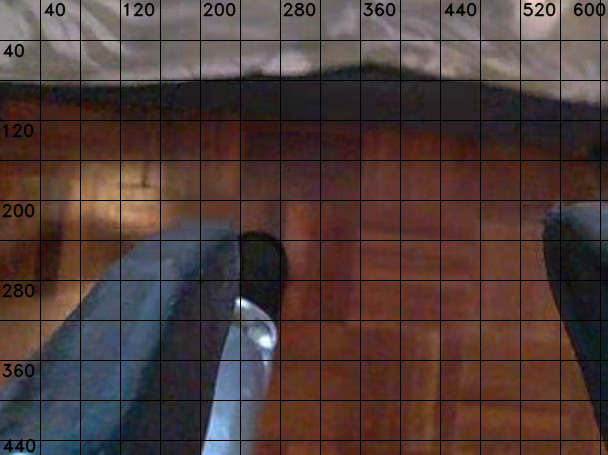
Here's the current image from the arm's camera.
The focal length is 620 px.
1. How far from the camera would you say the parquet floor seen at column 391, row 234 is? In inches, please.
26.1 in
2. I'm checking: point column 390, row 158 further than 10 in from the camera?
yes
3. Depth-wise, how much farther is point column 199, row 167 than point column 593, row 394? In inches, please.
23.0 in
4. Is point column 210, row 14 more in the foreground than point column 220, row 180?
yes
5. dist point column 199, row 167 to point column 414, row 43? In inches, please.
14.7 in
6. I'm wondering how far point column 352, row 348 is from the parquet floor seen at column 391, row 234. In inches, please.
5.2 in
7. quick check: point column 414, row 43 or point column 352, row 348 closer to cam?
point column 414, row 43
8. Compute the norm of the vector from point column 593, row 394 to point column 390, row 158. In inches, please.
23.1 in
